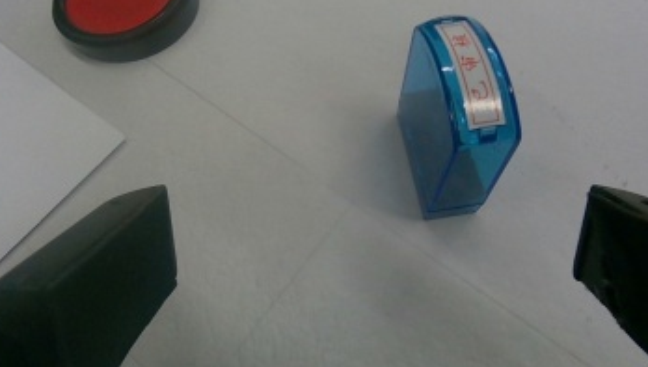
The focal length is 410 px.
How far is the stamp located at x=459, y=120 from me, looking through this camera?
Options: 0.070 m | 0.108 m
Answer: 0.108 m
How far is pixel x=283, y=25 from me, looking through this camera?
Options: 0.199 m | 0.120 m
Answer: 0.199 m
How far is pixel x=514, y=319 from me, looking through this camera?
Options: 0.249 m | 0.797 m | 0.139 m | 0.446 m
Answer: 0.139 m
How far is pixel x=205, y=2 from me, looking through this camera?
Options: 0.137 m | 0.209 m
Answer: 0.209 m
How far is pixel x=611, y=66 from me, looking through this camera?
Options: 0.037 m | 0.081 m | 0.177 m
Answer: 0.177 m
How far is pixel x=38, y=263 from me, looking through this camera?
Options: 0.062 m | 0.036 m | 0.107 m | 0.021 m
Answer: 0.062 m
